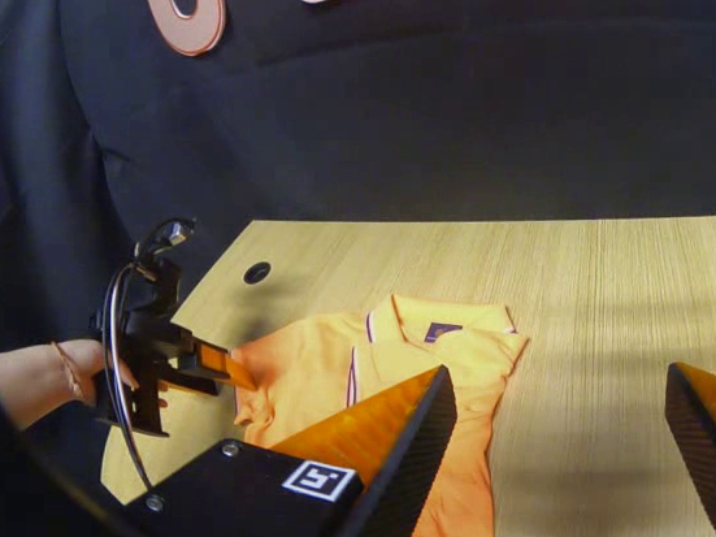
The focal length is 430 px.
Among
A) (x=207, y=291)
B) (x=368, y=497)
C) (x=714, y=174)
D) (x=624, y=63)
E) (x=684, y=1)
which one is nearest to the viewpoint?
(x=368, y=497)

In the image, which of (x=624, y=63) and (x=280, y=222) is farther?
(x=280, y=222)

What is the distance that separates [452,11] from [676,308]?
41.1 centimetres

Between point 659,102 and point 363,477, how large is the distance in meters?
0.42

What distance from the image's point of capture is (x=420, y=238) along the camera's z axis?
24.00 inches

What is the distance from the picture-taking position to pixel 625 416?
0.28 m

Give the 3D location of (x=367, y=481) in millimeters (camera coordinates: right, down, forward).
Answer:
(-5, 61, 94)

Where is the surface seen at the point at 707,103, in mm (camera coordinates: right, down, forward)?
(318, -177, 258)

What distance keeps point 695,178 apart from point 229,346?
677 millimetres

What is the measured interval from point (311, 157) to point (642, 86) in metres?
0.48

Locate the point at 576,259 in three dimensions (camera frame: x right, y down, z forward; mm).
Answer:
(255, -8, 440)

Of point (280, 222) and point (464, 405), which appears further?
point (280, 222)

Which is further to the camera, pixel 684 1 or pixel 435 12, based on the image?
pixel 435 12

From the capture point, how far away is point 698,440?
0.266 feet

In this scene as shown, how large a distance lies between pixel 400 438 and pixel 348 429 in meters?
0.02

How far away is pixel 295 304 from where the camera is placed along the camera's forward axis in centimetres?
61.2

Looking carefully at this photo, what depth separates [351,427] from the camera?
0.12 meters

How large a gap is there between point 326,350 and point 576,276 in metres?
0.31

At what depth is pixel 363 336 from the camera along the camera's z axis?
0.48 metres

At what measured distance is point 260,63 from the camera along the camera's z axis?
0.52 m

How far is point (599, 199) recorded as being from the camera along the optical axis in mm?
437

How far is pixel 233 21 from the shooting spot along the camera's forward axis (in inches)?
18.73

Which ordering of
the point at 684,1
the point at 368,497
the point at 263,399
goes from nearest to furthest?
1. the point at 368,497
2. the point at 684,1
3. the point at 263,399
